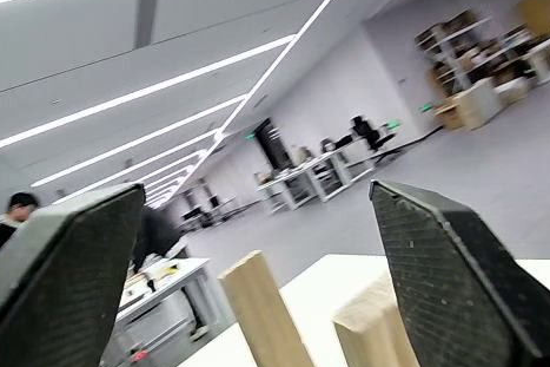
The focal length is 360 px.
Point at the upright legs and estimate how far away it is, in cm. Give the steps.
Position in the image: (265, 331)
Edges: (253, 358), (300, 336)
Size in the image = sqrt((300 - 253)^2 + (358 - 336)^2) = 52 px
True size: about 3.6 cm
Distance from the camera = focal length * true size / size in the image = 360 * 3.6 / 52 = 24.9 cm
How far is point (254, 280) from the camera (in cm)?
25.4
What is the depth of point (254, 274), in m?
0.25
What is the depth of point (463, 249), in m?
0.06
